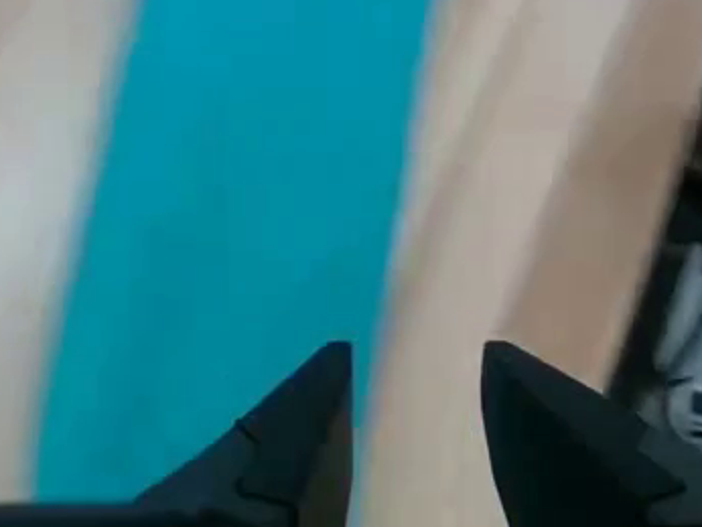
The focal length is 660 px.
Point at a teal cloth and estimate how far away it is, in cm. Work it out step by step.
Position in the image: (234, 250)
Endpoints: (102, 172), (392, 221)
Apparent span = sqrt((392 - 102)**2 + (221 - 172)**2) = 294 px
Physical span ~ 10.5 cm
Depth = focal length * physical span / apparent span = 660 * 10.5 / 294 = 23.6 cm
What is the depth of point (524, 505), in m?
0.086
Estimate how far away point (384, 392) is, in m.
0.241
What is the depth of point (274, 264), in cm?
23.6
